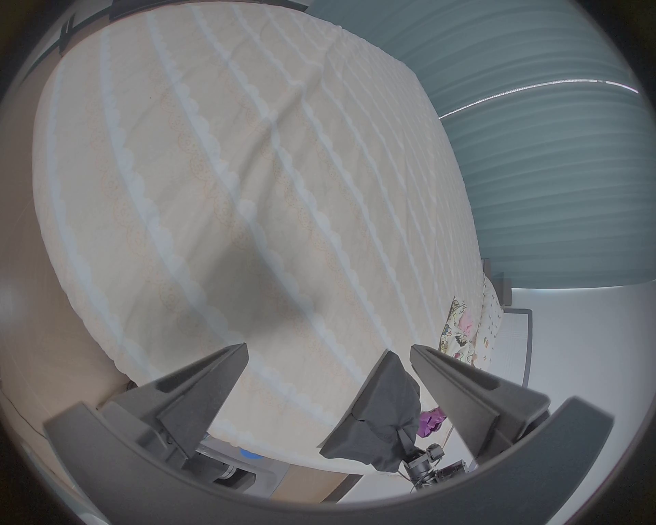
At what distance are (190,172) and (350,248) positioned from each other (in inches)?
7.61

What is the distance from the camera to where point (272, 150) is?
0.540 feet

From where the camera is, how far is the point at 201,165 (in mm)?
123

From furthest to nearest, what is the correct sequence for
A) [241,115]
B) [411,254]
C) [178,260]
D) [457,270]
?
[457,270] → [411,254] → [241,115] → [178,260]

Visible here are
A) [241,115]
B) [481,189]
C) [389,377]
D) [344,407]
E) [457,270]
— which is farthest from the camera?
[481,189]

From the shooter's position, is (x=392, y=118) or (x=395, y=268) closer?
(x=395, y=268)

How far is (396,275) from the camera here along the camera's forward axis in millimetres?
295

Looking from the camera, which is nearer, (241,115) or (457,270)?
(241,115)

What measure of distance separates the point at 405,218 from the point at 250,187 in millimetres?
283

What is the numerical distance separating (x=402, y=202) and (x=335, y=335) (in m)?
0.276

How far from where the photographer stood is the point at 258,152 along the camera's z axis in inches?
6.10

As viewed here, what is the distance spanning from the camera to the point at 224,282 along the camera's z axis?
0.137 metres

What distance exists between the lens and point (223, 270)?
0.450ft

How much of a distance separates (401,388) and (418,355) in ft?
0.935

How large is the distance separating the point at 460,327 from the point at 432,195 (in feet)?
1.402

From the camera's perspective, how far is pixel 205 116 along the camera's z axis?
12.0 centimetres

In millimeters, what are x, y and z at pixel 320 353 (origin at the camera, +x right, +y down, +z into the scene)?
(-6, 108, 196)

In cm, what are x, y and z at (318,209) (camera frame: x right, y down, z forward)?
(-0.9, -6.2, 20.1)

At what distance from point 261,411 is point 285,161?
26.8 cm

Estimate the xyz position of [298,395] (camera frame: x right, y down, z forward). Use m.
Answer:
(-0.032, 0.152, 0.173)

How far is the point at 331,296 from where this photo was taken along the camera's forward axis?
0.683 ft

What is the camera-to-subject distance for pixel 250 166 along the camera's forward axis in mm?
150

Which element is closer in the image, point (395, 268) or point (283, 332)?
point (283, 332)
